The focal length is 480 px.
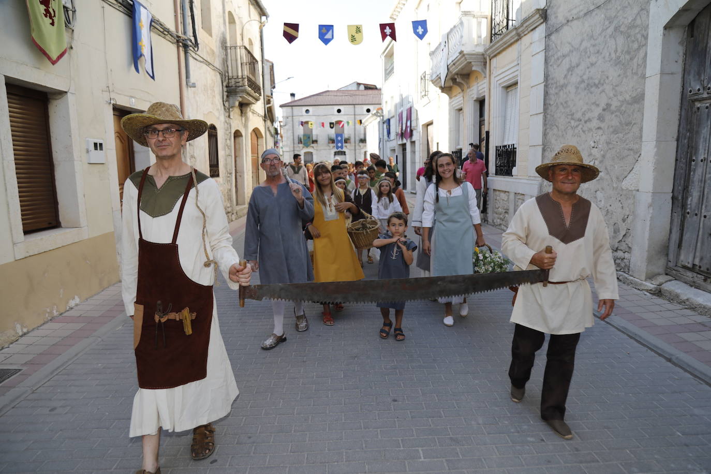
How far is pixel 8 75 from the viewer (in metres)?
4.96

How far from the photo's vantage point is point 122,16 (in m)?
7.66

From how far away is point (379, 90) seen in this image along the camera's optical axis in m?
62.2

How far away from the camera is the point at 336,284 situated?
2709 millimetres

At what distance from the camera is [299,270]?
16.1ft

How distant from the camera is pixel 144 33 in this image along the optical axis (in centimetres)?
824

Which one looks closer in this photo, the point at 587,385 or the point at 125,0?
the point at 587,385

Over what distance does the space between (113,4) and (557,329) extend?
7.73 metres

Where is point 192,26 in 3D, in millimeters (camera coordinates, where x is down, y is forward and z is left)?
(-4944, 11289, 3828)

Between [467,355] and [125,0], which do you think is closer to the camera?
[467,355]

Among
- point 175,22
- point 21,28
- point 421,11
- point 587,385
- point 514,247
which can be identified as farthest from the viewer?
point 421,11

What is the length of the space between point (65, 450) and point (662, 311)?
232 inches

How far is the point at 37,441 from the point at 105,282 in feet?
13.9

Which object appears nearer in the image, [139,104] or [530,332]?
[530,332]

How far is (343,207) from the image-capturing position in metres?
5.33

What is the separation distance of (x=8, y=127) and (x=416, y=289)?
15.4 feet

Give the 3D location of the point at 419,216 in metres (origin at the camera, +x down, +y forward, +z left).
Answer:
(-0.23, 5.47, -0.73)

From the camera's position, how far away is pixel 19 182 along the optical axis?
560 centimetres

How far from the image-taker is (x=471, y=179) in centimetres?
1225

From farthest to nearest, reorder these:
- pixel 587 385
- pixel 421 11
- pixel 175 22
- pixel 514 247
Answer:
1. pixel 421 11
2. pixel 175 22
3. pixel 587 385
4. pixel 514 247

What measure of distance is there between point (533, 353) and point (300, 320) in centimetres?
268

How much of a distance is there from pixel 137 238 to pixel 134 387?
71.3 inches

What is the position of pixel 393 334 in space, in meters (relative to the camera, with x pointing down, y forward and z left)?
(1.02, 5.03, -0.39)
